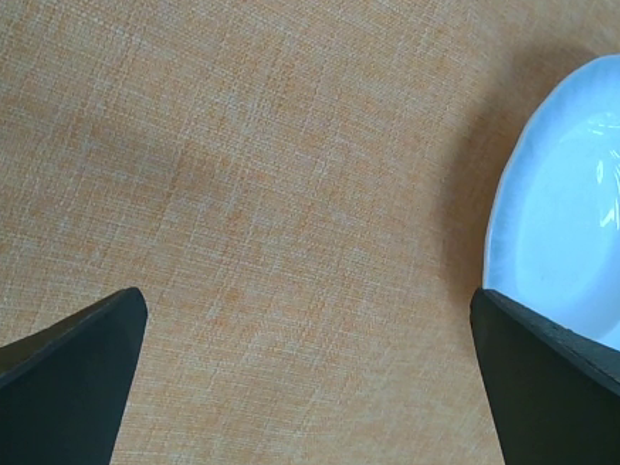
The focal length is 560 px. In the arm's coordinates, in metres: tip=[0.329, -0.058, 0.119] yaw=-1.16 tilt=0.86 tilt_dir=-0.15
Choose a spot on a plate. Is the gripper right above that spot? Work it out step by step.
Plate: pixel (596, 224)
Going straight down, the gripper lands at: (184, 241)
Gap right in the picture ~ 0.268 m
Gap up in the picture ~ -0.015 m, ignoring height (the point only appears above the landing spot because of the viewpoint)
Picture right, in the arm's axes = (cos(yaw), sin(yaw)) = (cos(-1.16), sin(-1.16)) = (0.399, -0.917)
Picture up, in the arm's axes = (-sin(yaw), cos(yaw)) = (0.917, 0.399)
Move = gap right * picture right + gap up * picture up = 0.268 * (0.399, -0.917) + (-0.015) * (0.917, 0.399) = (0.093, -0.252) m
Target = tip + move = (0.329, -0.058) + (0.093, -0.252) = (0.422, -0.310) m
Distance to move = sqrt(0.093**2 + (-0.252)**2) = 0.269 m
Lined up (within 0.02 m)? 0.269 >= 0.02, so no
